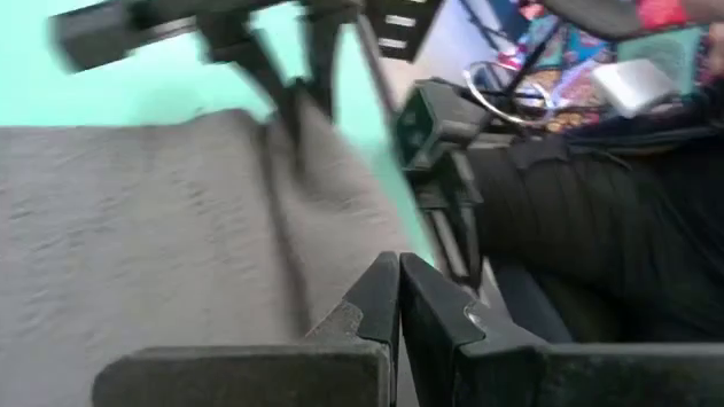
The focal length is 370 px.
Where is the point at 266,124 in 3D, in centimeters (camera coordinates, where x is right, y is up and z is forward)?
(-6.1, 5.1, 24.0)

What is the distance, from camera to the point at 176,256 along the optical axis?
0.182m

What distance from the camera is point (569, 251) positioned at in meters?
0.471

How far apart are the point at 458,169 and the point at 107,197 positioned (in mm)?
185

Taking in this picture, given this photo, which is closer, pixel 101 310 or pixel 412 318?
pixel 412 318

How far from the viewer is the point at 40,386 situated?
0.146m

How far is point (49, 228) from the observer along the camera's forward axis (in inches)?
6.96

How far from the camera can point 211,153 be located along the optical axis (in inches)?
8.62

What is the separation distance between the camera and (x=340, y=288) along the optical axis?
0.176 metres

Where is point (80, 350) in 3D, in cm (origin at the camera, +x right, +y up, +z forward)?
(-11.8, -6.2, 15.4)

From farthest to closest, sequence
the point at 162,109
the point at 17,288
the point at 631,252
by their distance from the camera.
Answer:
the point at 631,252
the point at 162,109
the point at 17,288

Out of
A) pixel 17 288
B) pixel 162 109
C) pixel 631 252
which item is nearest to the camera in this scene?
pixel 17 288

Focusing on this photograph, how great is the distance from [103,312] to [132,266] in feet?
0.075

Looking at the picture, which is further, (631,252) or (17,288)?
(631,252)

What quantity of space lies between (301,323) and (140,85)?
18.6 cm

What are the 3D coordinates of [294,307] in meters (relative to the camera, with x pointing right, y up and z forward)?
(-0.033, -0.050, 0.179)

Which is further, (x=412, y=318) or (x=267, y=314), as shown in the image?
(x=267, y=314)

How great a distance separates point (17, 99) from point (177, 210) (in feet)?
0.377

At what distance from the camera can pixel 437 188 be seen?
222 mm

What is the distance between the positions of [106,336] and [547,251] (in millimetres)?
482

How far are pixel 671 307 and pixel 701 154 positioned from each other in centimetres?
18.5

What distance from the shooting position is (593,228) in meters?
0.456

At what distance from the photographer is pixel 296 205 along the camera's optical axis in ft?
0.673
